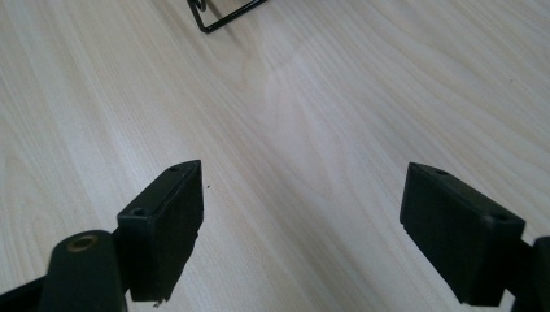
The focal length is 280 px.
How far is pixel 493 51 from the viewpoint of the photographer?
203 millimetres

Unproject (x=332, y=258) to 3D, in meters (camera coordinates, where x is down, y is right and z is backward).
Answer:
(0.061, 0.035, -0.169)

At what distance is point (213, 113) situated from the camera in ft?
0.654

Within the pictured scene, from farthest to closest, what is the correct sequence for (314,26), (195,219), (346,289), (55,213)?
(314,26), (55,213), (346,289), (195,219)

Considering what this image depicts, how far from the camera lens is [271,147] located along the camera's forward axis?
0.190 metres

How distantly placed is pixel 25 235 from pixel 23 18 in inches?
7.08

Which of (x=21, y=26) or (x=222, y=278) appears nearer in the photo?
(x=222, y=278)

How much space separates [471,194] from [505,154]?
0.146 metres

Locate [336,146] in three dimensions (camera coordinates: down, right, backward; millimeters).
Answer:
(-6, 41, -189)

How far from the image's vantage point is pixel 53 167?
7.68 inches

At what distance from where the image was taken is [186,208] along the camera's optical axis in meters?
0.083

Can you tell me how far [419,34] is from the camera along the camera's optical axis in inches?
8.28

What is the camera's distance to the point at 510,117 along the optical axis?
0.619 feet

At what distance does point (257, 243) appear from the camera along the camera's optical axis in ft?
0.569

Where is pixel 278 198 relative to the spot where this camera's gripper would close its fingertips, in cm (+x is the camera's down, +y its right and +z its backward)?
(2.1, -0.6, -6.8)

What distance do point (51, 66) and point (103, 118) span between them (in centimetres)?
6.8

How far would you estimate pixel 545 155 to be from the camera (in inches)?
7.11

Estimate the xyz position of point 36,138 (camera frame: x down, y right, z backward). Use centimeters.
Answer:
(-1.2, -17.2, -20.2)

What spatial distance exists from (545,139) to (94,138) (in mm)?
306

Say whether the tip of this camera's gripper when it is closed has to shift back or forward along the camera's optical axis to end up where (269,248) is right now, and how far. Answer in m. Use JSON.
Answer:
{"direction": "forward", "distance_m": 0.060}

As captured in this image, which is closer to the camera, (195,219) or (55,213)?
(195,219)

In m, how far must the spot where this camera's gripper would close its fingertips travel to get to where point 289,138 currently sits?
0.081

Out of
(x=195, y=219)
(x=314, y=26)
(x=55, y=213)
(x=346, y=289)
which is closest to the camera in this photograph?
(x=195, y=219)

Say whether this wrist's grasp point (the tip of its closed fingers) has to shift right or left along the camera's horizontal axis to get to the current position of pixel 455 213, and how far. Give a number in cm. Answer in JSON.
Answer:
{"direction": "right", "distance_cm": 3.9}

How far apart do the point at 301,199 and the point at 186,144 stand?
0.087 m

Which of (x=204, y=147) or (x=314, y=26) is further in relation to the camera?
(x=314, y=26)

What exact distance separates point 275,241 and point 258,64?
126 millimetres
